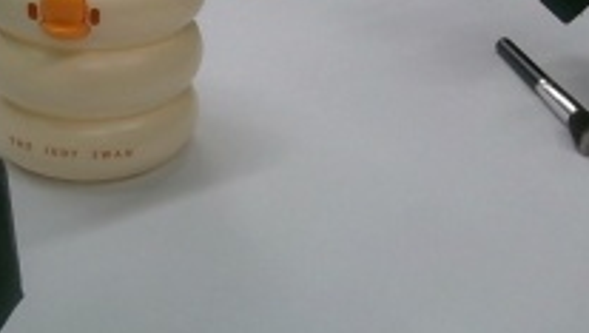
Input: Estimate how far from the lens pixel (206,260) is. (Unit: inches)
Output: 9.7 inches
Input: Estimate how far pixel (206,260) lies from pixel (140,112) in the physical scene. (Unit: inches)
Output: 2.8 inches
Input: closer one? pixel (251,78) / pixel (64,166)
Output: pixel (64,166)
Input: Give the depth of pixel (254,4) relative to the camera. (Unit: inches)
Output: 19.5 inches
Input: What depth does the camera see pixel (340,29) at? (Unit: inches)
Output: 18.6 inches
